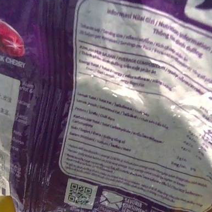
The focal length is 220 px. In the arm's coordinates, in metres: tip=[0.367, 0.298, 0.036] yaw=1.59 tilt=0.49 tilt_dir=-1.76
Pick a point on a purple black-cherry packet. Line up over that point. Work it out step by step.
Purple black-cherry packet: at (115, 118)
Where the gripper would land: (112, 204)
Gap right in the picture ≈ 0.006 m
Gap up in the picture ≈ 0.043 m
Picture right, in the arm's axes = (cos(yaw), sin(yaw)) = (cos(1.59), sin(1.59)) = (-0.019, 1.000)
Picture up, in the arm's axes = (-sin(yaw), cos(yaw)) = (-1.000, -0.019)
Move = gap right × picture right + gap up × picture up = 0.006 × (-0.019, 1.000) + 0.043 × (-1.000, -0.019) = (-0.043, 0.005) m
Goal = tip + move = (0.367, 0.298) + (-0.043, 0.005) = (0.324, 0.303) m
Distance to move = √((-0.043)² + 0.005²) = 0.043 m
Lined up before the move (within 0.02 m)? 0.043 ≥ 0.02, so no
